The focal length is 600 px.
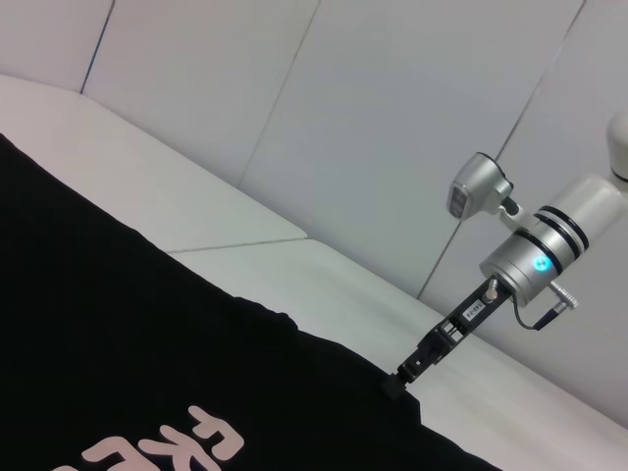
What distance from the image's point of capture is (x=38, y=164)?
2.301ft

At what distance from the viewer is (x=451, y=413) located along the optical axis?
1.931 feet

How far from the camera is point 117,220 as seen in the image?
2.126 ft

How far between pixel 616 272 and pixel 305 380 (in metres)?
0.51

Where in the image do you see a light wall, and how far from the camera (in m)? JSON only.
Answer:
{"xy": [392, 118], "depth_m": 0.899}

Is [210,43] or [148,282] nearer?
[148,282]

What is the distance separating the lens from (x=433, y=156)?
88.0 centimetres

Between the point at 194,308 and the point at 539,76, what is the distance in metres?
0.57

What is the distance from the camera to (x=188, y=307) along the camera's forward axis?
1.760 ft

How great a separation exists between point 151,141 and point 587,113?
0.69 metres

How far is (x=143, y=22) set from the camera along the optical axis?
3.482 ft

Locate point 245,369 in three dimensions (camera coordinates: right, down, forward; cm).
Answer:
(-5.0, 10.6, 48.4)

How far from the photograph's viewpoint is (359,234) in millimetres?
940

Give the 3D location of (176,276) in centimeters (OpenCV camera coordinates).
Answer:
(-12.8, 3.7, 58.3)

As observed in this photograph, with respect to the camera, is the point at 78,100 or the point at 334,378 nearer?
the point at 334,378

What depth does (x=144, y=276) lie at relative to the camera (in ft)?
1.82

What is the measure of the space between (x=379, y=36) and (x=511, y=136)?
246 mm

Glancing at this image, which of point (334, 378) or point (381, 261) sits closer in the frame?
point (334, 378)
